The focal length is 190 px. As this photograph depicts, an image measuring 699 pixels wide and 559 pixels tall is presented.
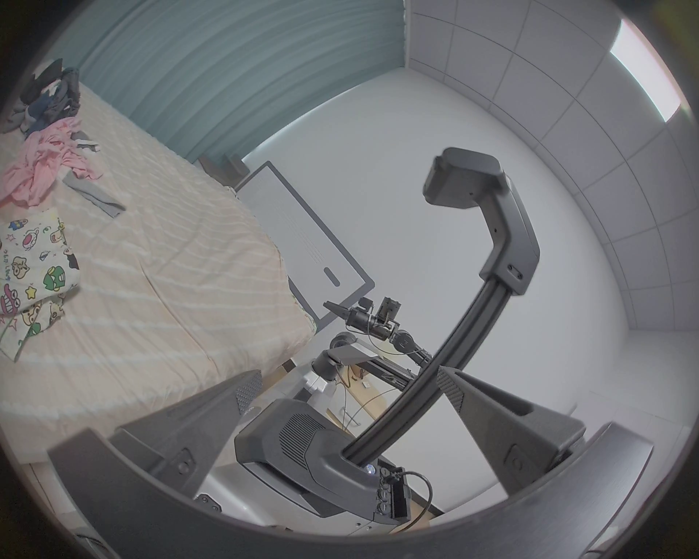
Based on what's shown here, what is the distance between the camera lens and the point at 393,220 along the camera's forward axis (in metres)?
1.225

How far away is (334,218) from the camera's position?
4.247 ft

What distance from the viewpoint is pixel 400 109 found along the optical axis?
136.0 cm

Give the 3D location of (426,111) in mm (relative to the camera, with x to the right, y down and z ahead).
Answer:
(722, -1565, 1315)

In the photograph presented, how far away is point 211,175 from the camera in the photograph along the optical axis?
1239mm

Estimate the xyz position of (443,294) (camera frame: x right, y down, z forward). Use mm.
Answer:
(591, 96, 1109)

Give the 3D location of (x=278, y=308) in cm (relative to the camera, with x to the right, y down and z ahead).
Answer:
(-34.3, 14.1, 87.6)

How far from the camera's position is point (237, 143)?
56.11 inches

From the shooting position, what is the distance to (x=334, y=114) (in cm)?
146.8

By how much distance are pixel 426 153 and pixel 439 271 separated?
3.128 feet

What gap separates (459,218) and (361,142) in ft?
3.272

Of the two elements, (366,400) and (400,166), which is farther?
(400,166)

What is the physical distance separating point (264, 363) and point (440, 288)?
1044mm

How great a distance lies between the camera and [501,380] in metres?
0.924

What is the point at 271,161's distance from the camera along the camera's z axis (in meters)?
1.489

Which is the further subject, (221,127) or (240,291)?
(221,127)

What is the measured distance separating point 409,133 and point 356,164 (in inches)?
22.16

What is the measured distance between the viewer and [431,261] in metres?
1.149

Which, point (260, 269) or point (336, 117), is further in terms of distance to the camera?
point (336, 117)

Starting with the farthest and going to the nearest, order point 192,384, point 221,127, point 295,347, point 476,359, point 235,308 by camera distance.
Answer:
point 221,127 → point 476,359 → point 295,347 → point 235,308 → point 192,384

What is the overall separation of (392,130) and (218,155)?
1.643m

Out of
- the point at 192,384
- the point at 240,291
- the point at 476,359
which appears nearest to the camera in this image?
the point at 192,384

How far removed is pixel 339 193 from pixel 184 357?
1.327 m
